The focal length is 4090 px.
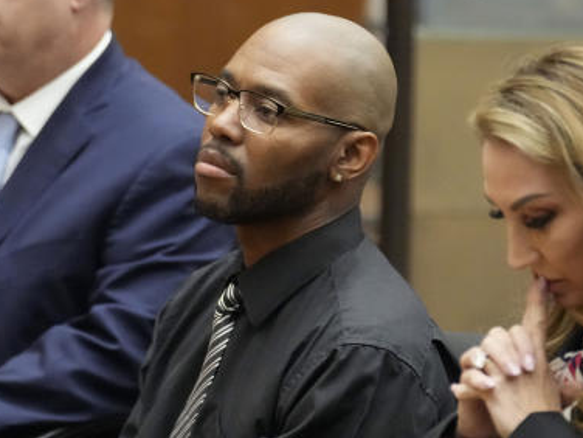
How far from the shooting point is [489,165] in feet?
16.3

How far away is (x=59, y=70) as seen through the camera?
288 inches

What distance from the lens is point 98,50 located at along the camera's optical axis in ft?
24.1

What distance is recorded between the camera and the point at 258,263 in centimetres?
559

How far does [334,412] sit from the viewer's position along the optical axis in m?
5.14

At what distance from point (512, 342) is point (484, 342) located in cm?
4

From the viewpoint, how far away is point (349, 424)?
17.0ft

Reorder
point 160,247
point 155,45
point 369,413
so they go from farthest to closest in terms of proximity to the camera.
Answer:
point 155,45 → point 160,247 → point 369,413

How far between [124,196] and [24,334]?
11.9 inches

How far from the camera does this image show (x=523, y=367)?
15.9ft

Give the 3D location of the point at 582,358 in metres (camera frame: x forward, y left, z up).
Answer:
(5.06, -0.36, -0.17)

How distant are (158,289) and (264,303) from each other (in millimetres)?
1230

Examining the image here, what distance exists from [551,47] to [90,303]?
198 centimetres

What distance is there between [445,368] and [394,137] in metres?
2.53

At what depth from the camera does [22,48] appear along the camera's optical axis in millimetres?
7206

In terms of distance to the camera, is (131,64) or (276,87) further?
(131,64)

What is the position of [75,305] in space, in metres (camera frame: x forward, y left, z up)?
(6.90, 0.37, -0.15)

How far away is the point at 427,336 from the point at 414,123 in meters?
2.55

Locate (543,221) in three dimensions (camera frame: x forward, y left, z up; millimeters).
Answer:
(4869, -300, -3)

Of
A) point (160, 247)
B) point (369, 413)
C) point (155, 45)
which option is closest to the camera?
point (369, 413)

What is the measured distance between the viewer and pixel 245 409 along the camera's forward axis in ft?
17.6

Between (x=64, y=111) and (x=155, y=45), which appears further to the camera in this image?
(x=155, y=45)
